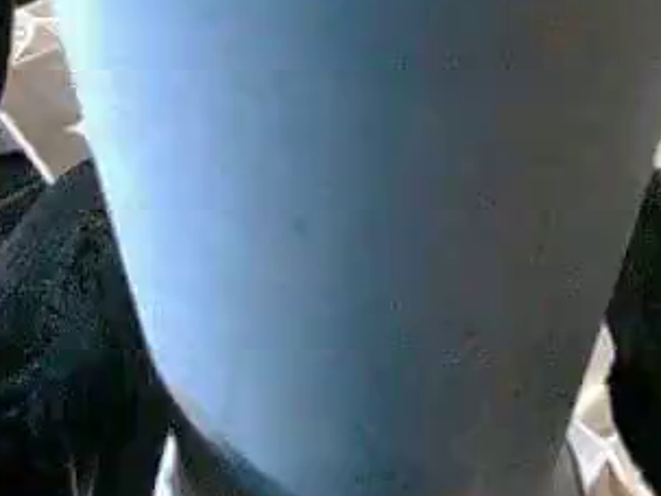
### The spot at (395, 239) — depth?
5.6 cm

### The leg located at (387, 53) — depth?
4.6 cm

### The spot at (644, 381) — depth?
8.9 cm

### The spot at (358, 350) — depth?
6.4 cm

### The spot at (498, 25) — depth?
4.5 cm

